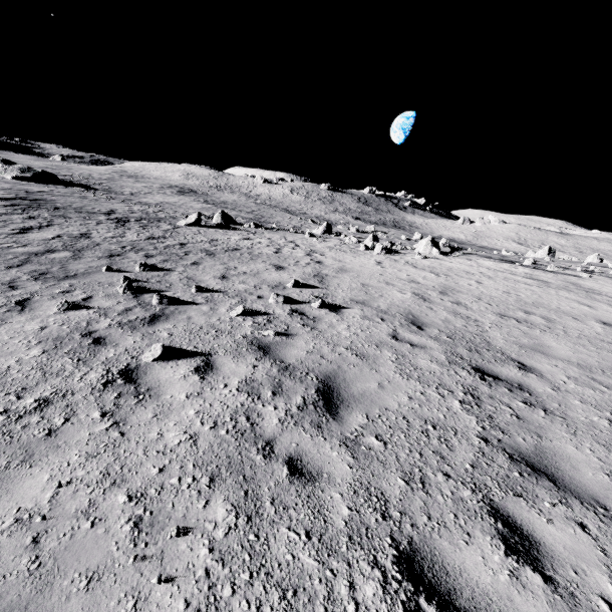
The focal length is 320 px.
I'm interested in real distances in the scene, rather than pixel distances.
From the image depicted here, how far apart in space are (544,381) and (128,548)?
644cm

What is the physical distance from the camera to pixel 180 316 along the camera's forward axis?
6801 millimetres

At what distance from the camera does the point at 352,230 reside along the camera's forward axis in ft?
141

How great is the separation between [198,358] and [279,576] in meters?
3.41

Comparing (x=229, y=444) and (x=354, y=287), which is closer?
(x=229, y=444)

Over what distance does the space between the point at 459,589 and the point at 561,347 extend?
22.0ft

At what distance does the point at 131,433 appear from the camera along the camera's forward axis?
3485mm

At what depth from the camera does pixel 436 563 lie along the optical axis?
2.61m

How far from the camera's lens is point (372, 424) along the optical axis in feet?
13.5

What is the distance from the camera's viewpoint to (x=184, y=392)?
4.29 m

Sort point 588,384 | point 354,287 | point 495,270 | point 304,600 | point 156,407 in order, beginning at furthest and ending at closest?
point 495,270 > point 354,287 > point 588,384 > point 156,407 > point 304,600

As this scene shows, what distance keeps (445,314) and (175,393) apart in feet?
23.6

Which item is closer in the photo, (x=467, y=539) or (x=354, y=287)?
(x=467, y=539)

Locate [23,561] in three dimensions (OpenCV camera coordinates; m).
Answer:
(-1.98, 1.79, 2.24)

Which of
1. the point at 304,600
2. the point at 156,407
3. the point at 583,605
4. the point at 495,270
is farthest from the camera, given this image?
the point at 495,270

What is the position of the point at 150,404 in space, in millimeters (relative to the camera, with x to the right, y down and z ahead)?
(-1931, 1226, 3978)

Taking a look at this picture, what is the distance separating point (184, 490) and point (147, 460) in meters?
0.55

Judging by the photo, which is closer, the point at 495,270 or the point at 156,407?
the point at 156,407

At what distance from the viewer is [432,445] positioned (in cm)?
388

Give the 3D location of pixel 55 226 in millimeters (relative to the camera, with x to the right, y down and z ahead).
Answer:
(-13250, -4232, 16663)

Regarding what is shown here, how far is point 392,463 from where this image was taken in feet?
11.6

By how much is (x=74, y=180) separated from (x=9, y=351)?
206ft

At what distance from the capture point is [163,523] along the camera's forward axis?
2617mm
